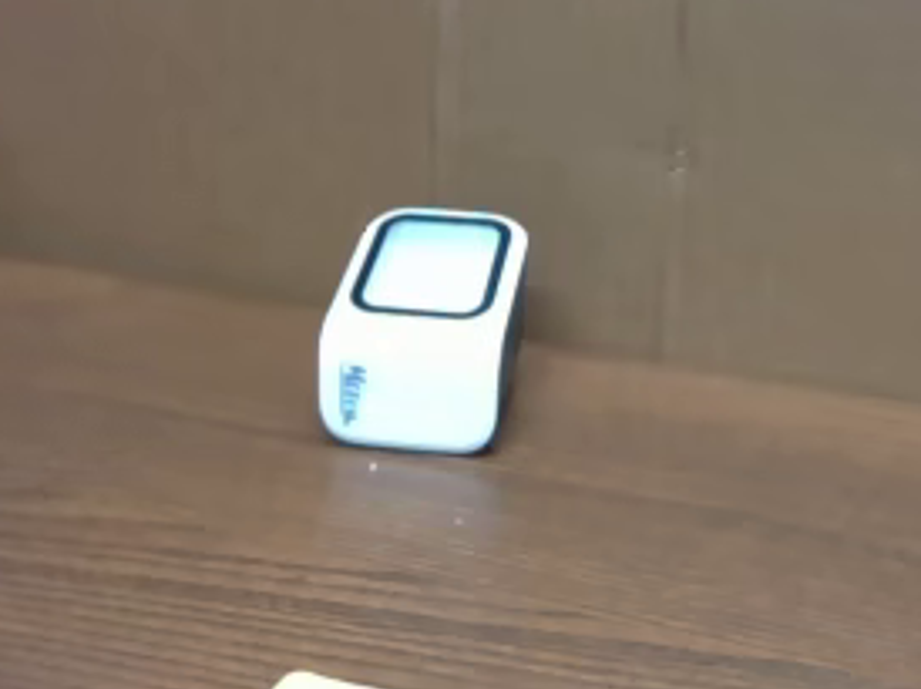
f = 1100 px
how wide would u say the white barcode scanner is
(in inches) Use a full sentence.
The real-world width of the white barcode scanner is close to 4 inches.
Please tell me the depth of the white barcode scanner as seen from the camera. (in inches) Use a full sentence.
The camera depth at the white barcode scanner is 20 inches.
